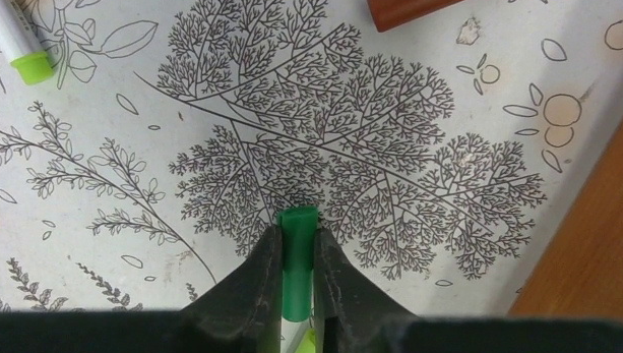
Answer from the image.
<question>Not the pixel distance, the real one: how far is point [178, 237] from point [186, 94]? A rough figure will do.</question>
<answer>52 mm</answer>
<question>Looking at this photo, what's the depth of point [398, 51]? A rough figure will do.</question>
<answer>131 mm</answer>
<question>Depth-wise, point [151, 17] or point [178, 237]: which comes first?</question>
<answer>point [151, 17]</answer>
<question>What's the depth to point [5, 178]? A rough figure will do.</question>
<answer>156 mm</answer>
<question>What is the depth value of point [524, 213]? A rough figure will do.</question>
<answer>144 mm</answer>
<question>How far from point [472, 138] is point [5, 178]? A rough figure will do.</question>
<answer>162 mm</answer>
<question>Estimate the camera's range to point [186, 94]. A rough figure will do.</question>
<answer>140 mm</answer>
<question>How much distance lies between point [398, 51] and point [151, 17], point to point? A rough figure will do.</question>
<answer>75 mm</answer>
